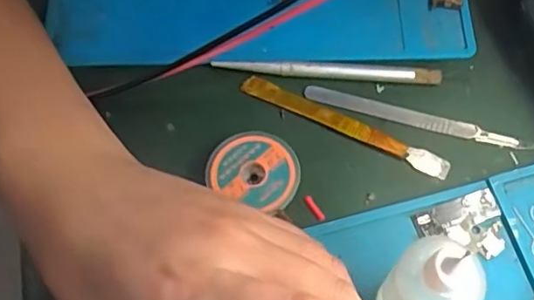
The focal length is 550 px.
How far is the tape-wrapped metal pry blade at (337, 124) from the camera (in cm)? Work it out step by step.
Endpoints: (245, 80), (448, 173)
Real size ≈ 12.1 cm
Size in pixels = √((448 - 245)² + (173 - 80)²) = 223 px
Distance from the camera = focal length · real size / size in pixels = 550 · 12.1 / 223 = 29.8 cm
